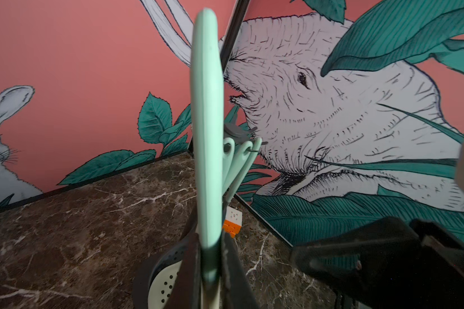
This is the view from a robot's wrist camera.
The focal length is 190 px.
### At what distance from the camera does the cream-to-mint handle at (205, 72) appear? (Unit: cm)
6.4 centimeters.

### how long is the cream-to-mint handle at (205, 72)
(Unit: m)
0.101 meters.

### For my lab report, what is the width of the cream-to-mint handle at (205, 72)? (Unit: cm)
1.1 centimeters.

